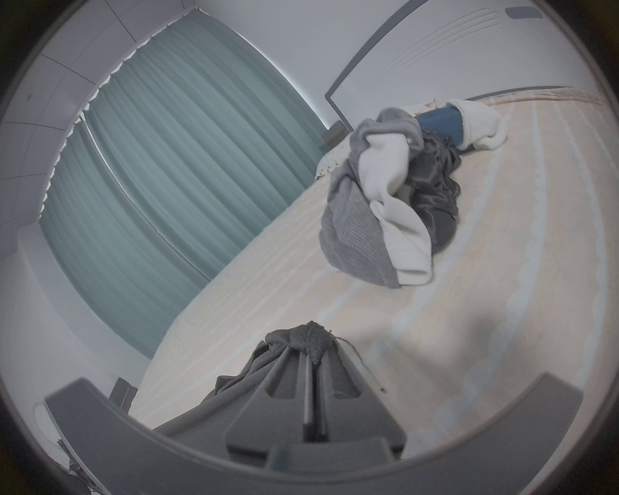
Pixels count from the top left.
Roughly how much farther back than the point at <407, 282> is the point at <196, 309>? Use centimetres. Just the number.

63.6

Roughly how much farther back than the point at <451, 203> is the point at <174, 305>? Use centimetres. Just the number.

119.4

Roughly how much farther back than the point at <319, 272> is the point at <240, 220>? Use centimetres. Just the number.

106.7

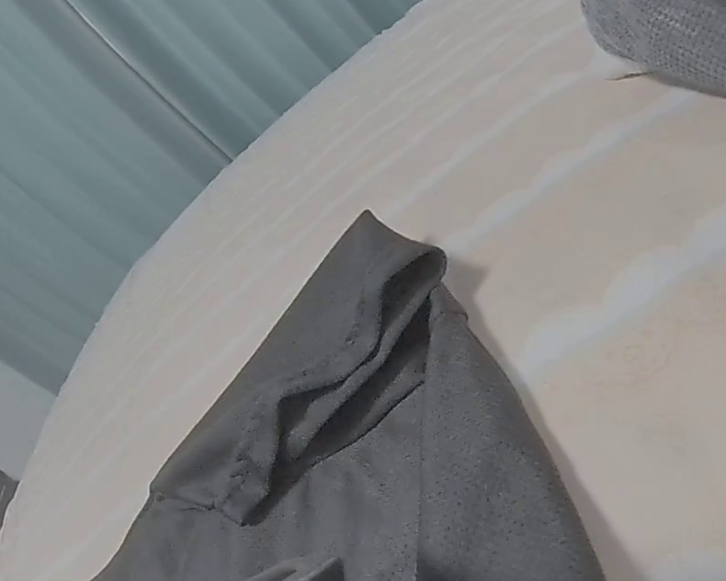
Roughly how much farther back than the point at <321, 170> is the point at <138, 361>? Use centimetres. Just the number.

9.4

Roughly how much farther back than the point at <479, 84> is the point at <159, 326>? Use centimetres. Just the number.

25.3

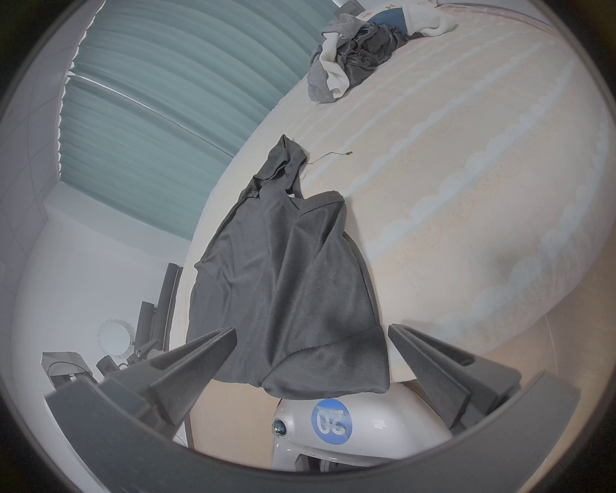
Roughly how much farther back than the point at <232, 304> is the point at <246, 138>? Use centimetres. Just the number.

114.0

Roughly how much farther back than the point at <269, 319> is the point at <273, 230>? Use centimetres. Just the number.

4.5

